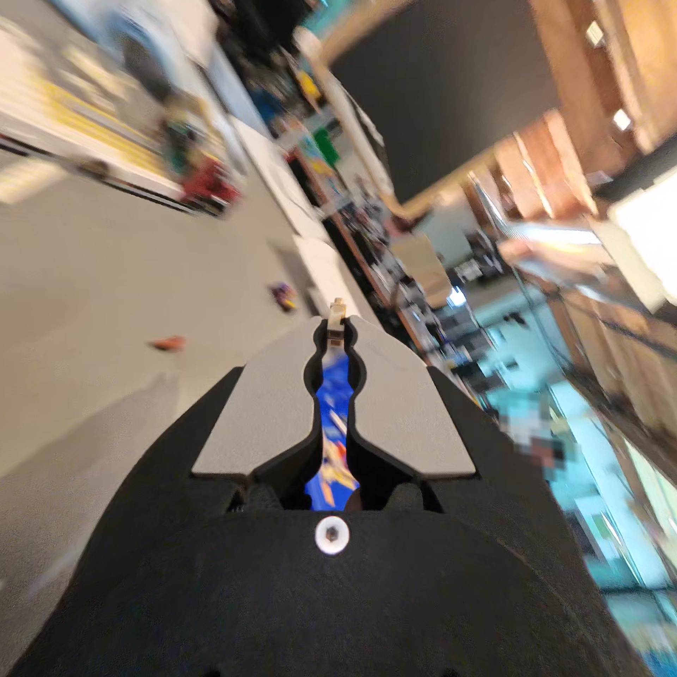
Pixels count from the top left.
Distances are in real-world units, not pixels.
1. Between pixel 60,227 and pixel 92,651, how far is it?
They're about 8.0 in apart.
2. What distance is there between pixel 33,601 and pixel 314,606?
About 5.0 in, straight-line.
3. Measure how far pixel 265,0 and pixel 647,43 are from each other.
About 133.5 in.
4. Tell me if pixel 33,601 is beyond 3 in from the camera.
Yes.
5. Compute the depth of pixel 92,651 in camera coordinates.
It's about 1.5 in away.
6. please estimate depth for pixel 314,606
Roughly 1.7 in.
7. Checking: how far is pixel 199,355 from my camera right now?
Its depth is about 8.0 in.
